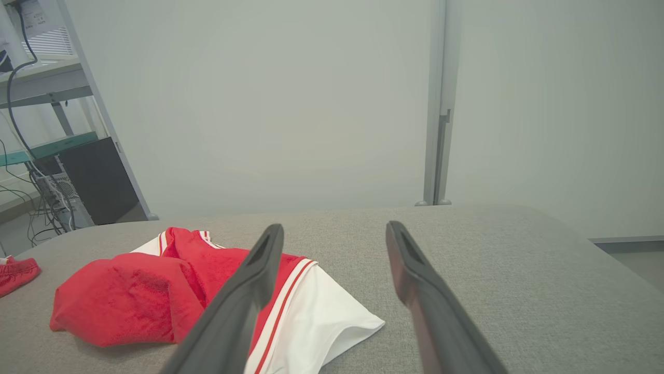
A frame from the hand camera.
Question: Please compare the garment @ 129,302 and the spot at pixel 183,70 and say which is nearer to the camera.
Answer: the garment @ 129,302

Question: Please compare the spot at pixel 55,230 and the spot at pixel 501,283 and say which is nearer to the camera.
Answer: the spot at pixel 501,283

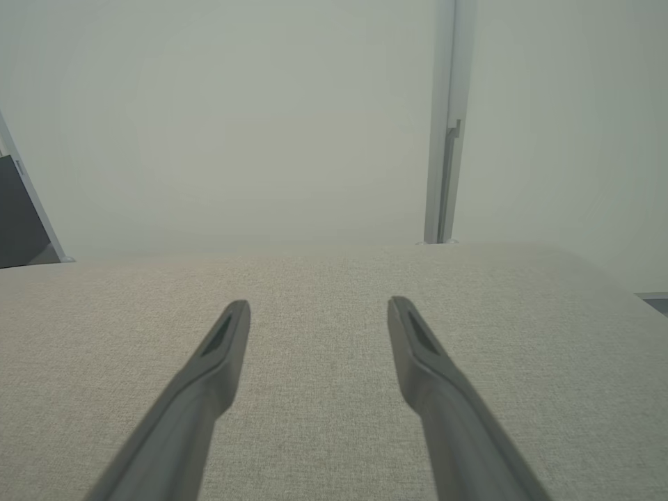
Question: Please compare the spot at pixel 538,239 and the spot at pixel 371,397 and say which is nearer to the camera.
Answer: the spot at pixel 371,397

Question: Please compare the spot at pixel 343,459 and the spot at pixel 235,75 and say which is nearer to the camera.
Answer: the spot at pixel 343,459

